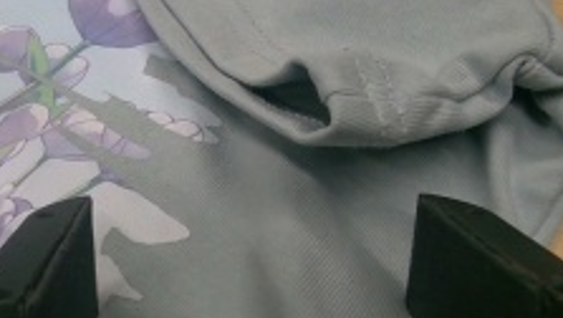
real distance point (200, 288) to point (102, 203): 1 inch
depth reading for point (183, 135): 5 inches
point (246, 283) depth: 4 inches
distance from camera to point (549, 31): 5 inches
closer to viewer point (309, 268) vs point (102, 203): point (309, 268)
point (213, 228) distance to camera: 4 inches
